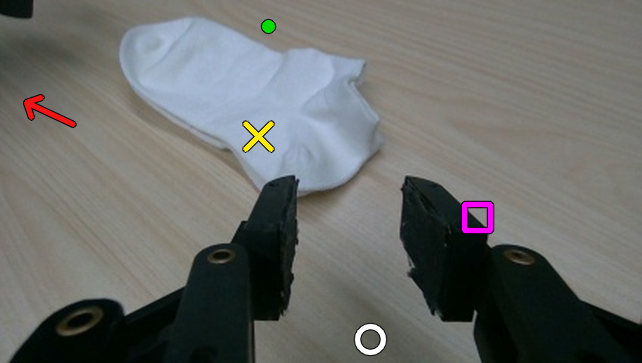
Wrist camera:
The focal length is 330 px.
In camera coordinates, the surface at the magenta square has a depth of 15.2cm.
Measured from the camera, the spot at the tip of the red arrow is 21.7cm away.
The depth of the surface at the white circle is 12.7cm.
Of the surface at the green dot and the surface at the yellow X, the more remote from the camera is the surface at the green dot.
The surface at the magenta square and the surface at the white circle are 7.5cm apart.
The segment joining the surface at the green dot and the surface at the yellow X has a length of 11.9cm.
